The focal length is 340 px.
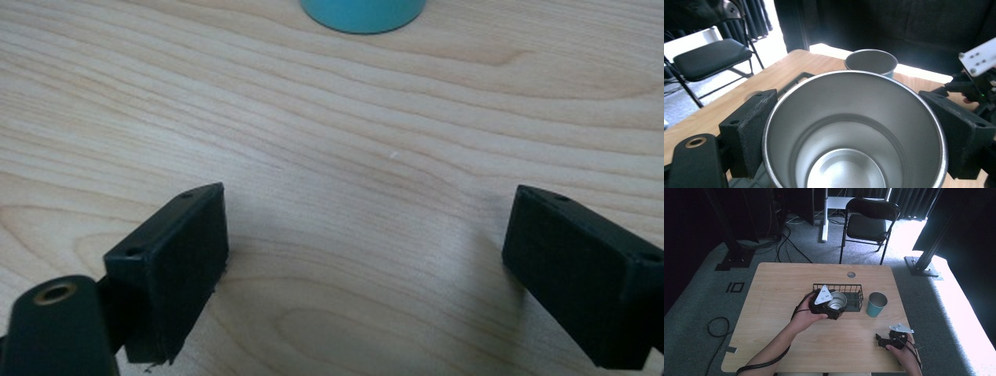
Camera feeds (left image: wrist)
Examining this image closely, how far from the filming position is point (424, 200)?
10.7cm

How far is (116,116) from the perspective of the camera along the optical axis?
0.124 m

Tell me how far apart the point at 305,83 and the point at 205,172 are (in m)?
0.050

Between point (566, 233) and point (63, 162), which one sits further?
point (63, 162)

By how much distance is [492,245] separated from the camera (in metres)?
0.100

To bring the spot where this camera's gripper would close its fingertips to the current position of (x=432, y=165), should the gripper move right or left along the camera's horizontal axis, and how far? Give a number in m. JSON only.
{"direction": "right", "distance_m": 0.025}

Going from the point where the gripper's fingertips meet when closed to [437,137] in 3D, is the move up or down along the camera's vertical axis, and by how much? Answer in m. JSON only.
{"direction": "up", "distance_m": 0.024}

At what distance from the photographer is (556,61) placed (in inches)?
5.29

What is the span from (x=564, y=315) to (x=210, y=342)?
8.3 centimetres

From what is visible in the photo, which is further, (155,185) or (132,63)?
(132,63)

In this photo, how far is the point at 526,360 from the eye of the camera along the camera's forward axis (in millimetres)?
86

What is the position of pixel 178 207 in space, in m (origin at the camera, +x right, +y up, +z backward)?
(-0.031, -0.004, -0.070)

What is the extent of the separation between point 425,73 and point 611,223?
0.086 m

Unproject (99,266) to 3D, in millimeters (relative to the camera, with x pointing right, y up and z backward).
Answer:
(-67, -23, -98)

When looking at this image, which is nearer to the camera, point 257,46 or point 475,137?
point 475,137

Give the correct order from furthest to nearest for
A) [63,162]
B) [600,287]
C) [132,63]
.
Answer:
[132,63], [63,162], [600,287]

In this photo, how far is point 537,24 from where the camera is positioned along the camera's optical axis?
14.5cm

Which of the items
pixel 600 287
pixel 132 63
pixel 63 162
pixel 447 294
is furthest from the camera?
pixel 132 63

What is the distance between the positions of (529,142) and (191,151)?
0.116 metres

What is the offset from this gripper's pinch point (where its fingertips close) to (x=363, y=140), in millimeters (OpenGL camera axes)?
(2, 23, -5)

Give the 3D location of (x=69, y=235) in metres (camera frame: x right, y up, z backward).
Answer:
(-0.080, -0.015, -0.103)

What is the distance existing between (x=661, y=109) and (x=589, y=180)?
4.6cm

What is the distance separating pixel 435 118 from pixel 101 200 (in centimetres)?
11.6

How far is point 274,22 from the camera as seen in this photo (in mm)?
148

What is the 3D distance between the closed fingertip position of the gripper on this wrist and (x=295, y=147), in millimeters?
30

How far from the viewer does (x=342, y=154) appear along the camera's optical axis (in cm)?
11.5

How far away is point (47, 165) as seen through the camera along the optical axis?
11.5 cm
